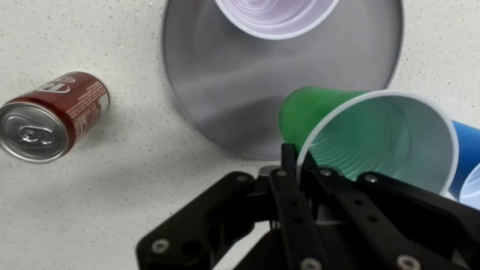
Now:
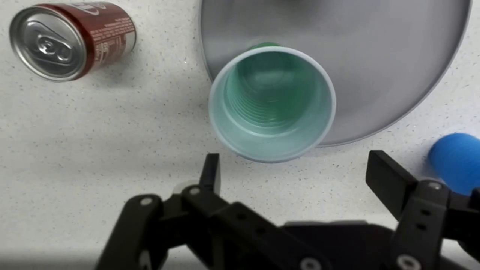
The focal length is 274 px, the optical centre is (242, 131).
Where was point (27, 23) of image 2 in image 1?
[7, 118]
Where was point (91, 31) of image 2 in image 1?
[67, 111]
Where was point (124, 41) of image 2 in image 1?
[99, 105]
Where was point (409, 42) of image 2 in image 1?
[359, 46]
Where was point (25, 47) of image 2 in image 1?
[9, 140]
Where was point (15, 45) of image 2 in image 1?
[0, 140]
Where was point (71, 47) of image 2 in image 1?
[52, 130]
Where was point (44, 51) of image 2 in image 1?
[27, 139]
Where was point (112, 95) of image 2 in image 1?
[99, 153]
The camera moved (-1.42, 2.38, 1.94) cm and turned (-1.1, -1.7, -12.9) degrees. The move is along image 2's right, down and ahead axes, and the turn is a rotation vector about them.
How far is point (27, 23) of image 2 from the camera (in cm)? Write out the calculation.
Match in image 1: (7, 118)
Lens distortion: small
Without the rotation = (7, 118) rotated by (1.1, 1.7, 12.9) degrees = (29, 63)
Shift in y = 63 − 23 = 40 px
Pixels from centre = 63 − 131 = -68 px
Depth = (focal length × move down − pixels from centre × move ahead) ÷ shift = (274 × 2.38 − (-68) × 1.94) ÷ 40 = (652.12 − (-131.92)) ÷ 40 = 784.04 ÷ 40 = 19.6 cm
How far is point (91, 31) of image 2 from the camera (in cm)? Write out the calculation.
Match in image 1: (67, 111)
Lens distortion: small
Without the rotation = (67, 111) rotated by (1.1, 1.7, 12.9) degrees = (87, 69)
Shift in y = 69 − 31 = 38 px
Pixels from centre = 69 − 131 = -62 px
Depth = (focal length × move down − pixels from centre × move ahead) ÷ shift = (274 × 2.38 − (-62) × 1.94) ÷ 38 = (652.12 − (-120.28)) ÷ 38 = 772.4 ÷ 38 = 20.3 cm
